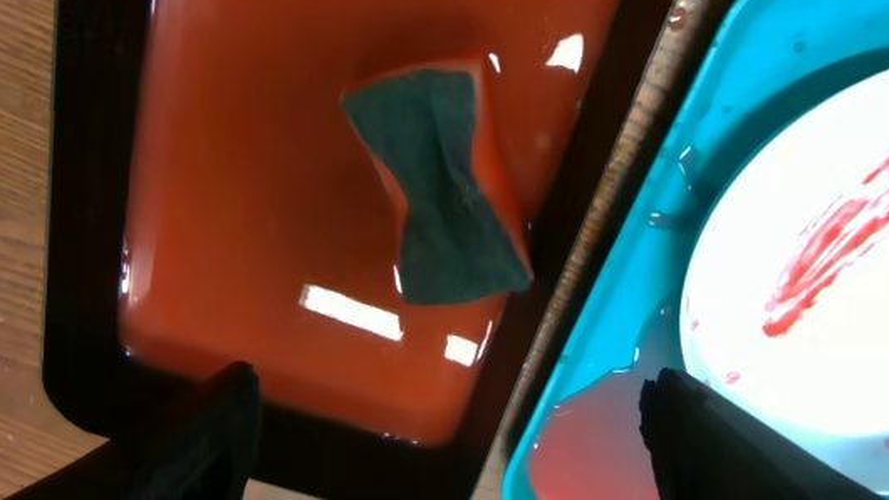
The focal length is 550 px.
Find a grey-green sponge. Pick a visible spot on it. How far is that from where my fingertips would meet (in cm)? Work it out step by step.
Where the fingertips would meet: pixel (449, 392), depth ≈ 9.5 cm
Grey-green sponge: pixel (438, 198), depth ≈ 19.9 cm
Forward = object depth - fingertip depth = 19.9 - 9.5 = 10.4 cm
Right of the fingertips ≈ -0.5 cm
Down from the fingertips ≈ -3.4 cm
Total distance = √(forward² + right² + down²) = √(10.4² + (-0.5)² + (-3.4)²) = 11.0 cm
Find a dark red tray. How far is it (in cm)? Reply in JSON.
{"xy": [252, 64], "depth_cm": 21.4}
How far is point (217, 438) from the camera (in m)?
0.08
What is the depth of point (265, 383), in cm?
26.3
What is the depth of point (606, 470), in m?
0.27
